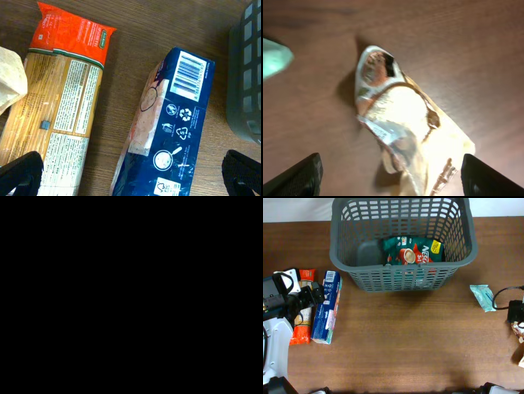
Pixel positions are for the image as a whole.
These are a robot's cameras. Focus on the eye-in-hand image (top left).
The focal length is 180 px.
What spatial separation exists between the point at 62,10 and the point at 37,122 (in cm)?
12.5

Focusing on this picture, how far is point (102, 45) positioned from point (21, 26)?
11.0cm

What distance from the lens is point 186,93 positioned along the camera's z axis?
16.6cm

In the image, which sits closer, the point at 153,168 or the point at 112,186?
the point at 153,168

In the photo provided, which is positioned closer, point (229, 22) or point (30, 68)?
point (30, 68)

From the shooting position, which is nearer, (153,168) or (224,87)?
(153,168)

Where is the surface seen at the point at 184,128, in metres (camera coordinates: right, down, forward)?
(0.049, 0.027, 0.159)

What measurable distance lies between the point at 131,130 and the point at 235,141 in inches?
6.47

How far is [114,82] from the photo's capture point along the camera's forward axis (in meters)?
0.235

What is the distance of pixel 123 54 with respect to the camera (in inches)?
9.68

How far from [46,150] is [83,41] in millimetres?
119

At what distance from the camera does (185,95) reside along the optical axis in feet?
0.542

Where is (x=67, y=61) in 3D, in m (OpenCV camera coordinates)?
(-0.067, -0.038, 0.190)

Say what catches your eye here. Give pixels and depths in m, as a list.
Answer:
- box (175,125): 0.158 m

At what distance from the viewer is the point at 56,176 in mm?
167

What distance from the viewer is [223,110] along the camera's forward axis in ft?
0.848

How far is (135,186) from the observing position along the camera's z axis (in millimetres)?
144

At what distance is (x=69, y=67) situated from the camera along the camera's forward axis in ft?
0.621
